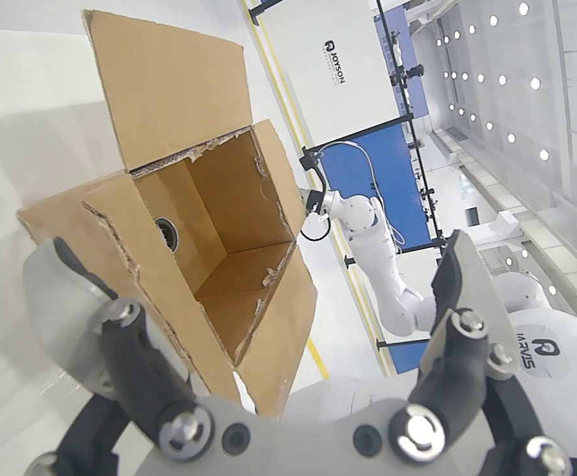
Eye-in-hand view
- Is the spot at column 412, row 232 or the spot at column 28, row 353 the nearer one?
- The spot at column 28, row 353.
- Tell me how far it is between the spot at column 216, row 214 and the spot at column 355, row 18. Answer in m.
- Roughly 2.75 m.
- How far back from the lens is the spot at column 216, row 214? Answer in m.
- Roughly 0.60 m.
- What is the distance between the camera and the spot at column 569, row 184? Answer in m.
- Roughly 4.99 m.
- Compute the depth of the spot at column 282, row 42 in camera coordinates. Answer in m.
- Roughly 2.78 m.
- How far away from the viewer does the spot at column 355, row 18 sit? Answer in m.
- Roughly 2.51 m.
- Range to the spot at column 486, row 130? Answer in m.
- Roughly 6.77 m.
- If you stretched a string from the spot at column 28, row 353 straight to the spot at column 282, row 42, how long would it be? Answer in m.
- Roughly 3.16 m.
